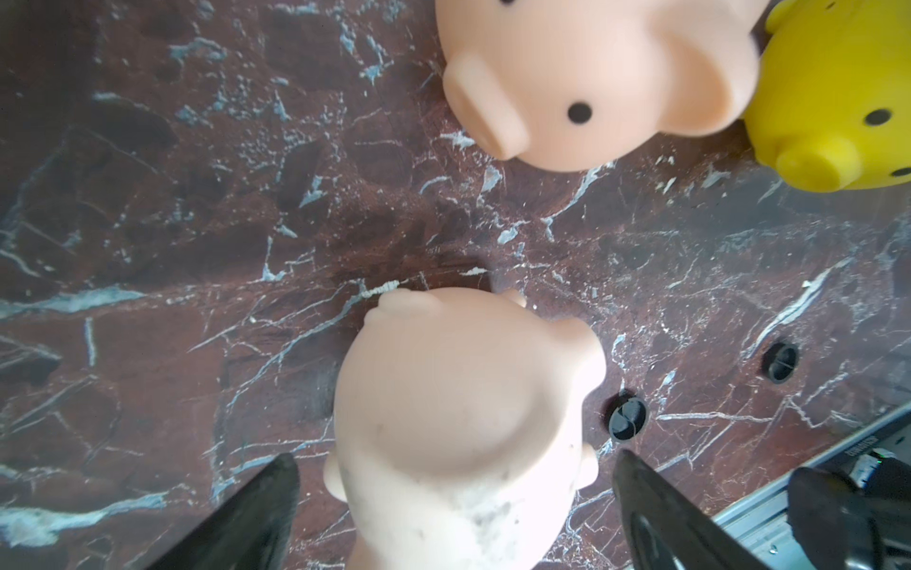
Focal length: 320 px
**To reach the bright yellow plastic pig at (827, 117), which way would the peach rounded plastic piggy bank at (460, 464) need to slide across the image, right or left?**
Right

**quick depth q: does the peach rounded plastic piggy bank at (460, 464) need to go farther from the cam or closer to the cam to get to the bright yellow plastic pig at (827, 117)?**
Farther

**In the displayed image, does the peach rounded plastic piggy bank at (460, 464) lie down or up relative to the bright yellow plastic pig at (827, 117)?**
Down

